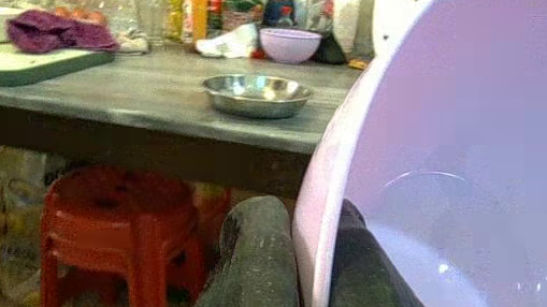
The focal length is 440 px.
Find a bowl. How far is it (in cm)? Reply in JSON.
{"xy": [286, 45], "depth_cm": 94.3}
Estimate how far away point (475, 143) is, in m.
0.132
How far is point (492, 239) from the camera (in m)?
0.141
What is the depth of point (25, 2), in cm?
122.8
